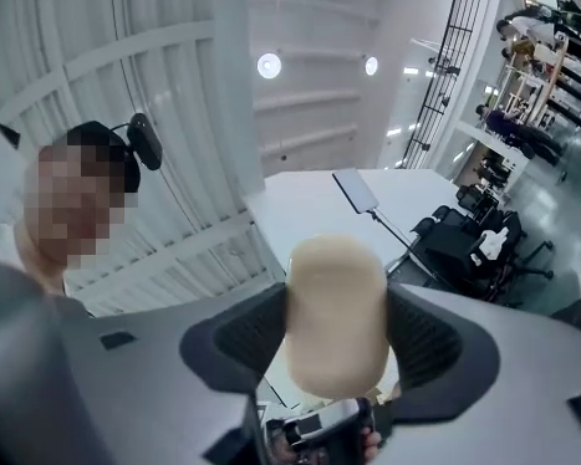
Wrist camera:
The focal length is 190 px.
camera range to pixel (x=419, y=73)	3.65 meters
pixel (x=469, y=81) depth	2.48 meters
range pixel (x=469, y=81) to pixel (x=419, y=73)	1.74 meters
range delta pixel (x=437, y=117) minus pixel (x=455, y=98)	1.02 meters
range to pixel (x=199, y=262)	2.80 meters
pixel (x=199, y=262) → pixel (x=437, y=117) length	7.41 meters
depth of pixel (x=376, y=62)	3.67 meters
